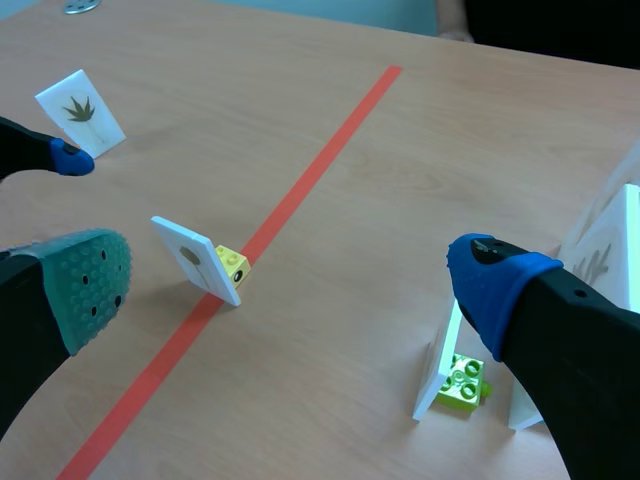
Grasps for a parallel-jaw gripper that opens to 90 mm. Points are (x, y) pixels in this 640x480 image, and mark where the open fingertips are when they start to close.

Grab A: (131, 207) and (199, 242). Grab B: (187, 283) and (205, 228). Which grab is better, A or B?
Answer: B

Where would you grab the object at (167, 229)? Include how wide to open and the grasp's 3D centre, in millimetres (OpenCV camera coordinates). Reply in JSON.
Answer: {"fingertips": [[152, 236], [236, 271]], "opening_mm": 85, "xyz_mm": [-104, 12, 306]}

